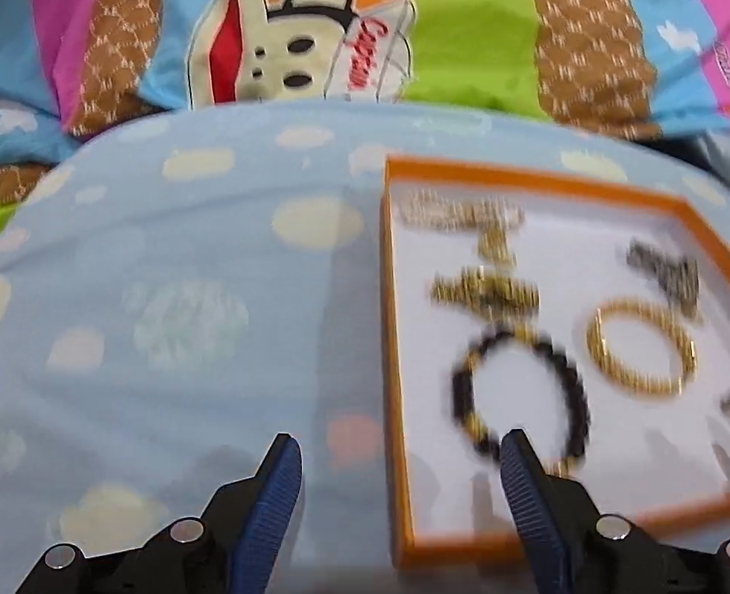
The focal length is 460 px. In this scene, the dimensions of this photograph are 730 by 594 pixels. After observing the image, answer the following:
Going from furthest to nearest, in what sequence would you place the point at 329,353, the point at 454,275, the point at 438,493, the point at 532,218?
the point at 532,218 > the point at 454,275 > the point at 329,353 > the point at 438,493

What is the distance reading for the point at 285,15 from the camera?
14.21 inches

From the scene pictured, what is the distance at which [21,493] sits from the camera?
0.120 meters

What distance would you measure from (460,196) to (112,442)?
0.698ft

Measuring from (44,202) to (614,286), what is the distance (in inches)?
14.35

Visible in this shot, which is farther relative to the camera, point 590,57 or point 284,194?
point 590,57

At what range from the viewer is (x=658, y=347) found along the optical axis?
0.615 feet

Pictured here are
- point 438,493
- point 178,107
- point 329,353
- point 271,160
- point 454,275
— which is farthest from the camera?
point 178,107

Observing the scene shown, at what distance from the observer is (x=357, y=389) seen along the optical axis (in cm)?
16.6

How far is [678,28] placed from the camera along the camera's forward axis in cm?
40.0

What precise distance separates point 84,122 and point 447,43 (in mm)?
375

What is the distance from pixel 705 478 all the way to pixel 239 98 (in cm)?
43.8

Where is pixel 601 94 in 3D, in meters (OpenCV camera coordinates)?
(0.239, -0.214, 0.395)

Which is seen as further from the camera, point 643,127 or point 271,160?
point 643,127

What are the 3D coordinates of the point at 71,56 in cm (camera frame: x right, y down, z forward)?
(-32.9, -26.8, 37.9)

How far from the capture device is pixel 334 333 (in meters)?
0.187

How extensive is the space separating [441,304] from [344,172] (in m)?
0.129

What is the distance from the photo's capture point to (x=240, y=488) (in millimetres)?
90

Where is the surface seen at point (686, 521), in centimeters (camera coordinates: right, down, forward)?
(11.2, 7.9, 11.8)

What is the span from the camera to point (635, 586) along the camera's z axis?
0.053m

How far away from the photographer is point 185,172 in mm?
284

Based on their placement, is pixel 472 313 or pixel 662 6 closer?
pixel 472 313

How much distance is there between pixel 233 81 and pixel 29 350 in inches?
12.07
